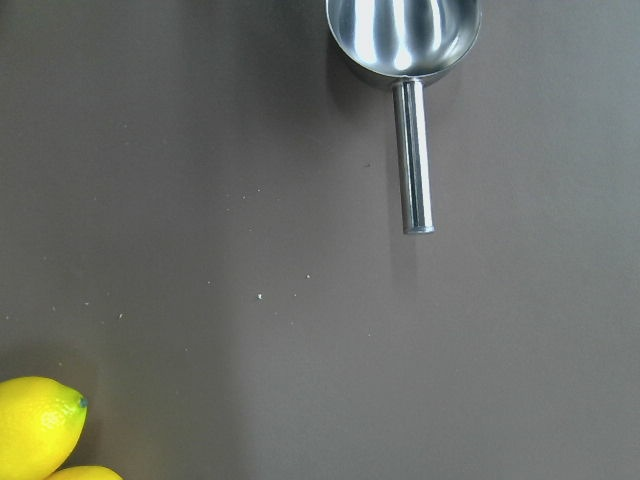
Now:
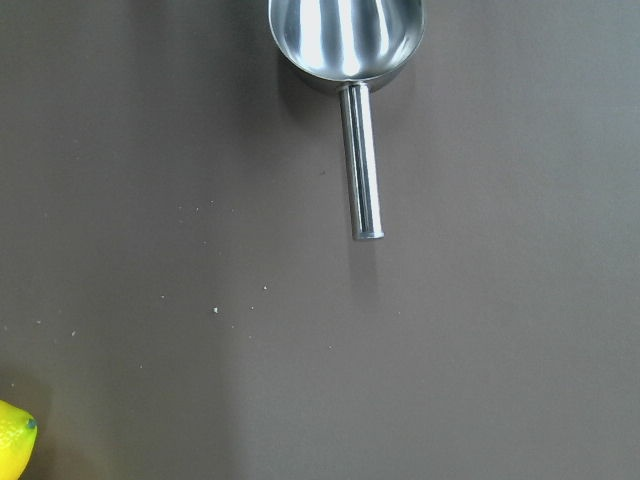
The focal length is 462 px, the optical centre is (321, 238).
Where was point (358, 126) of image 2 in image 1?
[411, 122]
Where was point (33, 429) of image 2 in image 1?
[84, 408]
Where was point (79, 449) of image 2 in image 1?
[124, 427]
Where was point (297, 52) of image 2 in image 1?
[351, 45]
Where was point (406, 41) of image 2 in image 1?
[458, 38]
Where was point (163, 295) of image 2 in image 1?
[209, 281]
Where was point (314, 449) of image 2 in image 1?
[350, 432]
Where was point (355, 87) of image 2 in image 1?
[409, 83]
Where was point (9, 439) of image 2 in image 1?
[63, 417]
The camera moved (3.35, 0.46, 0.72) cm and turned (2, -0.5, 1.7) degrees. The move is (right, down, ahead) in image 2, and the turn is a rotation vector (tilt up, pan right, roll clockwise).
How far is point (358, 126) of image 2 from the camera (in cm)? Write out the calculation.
In image 1: (411, 122)
Lens distortion: small
With the camera's turn undone = (411, 122) rotated by (-2, 0.5, -1.7) degrees = (411, 136)
Parallax in x = 411 - 358 = 53 px
Pixels from centre = 411 - 321 = 90 px
Depth = (focal length * move right - pixels from centre * move ahead) / parallax = (462 * 3.35 - 90 * 0.72) / 53 = (1547.7 - 64.8) / 53 = 1482.9 / 53 = 28.0 cm
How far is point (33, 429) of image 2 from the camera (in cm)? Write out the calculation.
In image 1: (84, 408)
Lens distortion: small
With the camera's turn undone = (84, 408) rotated by (-2, 0.5, -1.7) degrees = (91, 433)
Parallax in x = 91 - 33 = 58 px
Pixels from centre = 91 - 321 = -230 px
Depth = (focal length * move right - pixels from centre * move ahead) / parallax = (462 * 3.35 - (-230) * 0.72) / 58 = (1547.7 - (-165.6)) / 58 = 1713.3 / 58 = 29.5 cm
